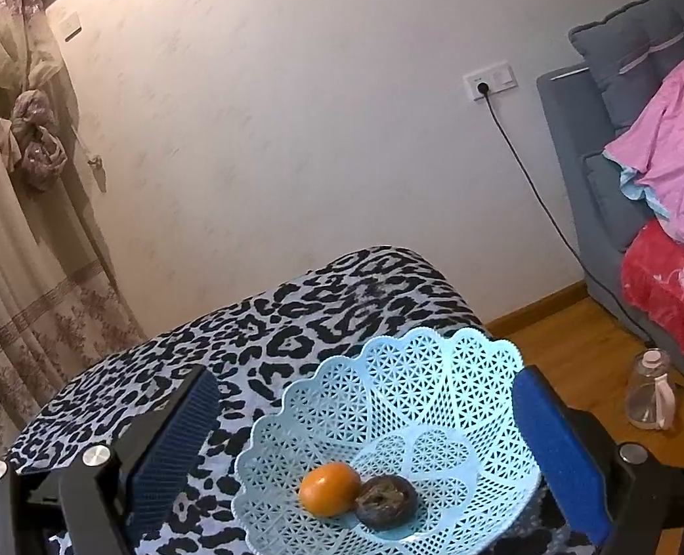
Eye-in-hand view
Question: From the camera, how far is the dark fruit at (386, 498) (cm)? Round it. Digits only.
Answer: 22

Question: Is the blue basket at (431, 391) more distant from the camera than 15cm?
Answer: Yes

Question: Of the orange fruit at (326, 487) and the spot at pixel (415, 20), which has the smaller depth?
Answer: orange fruit at (326, 487)

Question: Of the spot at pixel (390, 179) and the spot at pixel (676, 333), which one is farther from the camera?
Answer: spot at pixel (390, 179)

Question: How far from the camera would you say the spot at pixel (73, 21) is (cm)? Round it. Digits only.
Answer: 105

